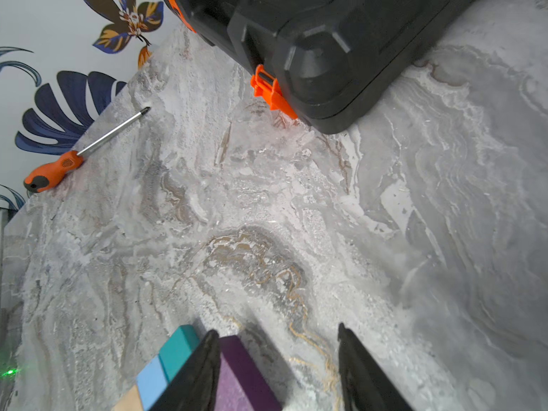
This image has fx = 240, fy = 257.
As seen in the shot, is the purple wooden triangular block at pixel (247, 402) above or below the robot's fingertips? In the shot, the purple wooden triangular block at pixel (247, 402) is below the robot's fingertips.
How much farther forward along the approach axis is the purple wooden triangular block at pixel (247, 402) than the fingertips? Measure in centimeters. 2.3cm in the pointing direction.
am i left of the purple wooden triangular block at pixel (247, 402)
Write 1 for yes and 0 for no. 0
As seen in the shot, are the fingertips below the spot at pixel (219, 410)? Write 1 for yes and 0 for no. 0.
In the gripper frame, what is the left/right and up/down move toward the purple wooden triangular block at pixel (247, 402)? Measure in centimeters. You'd move 2.3cm left and 8.8cm down.
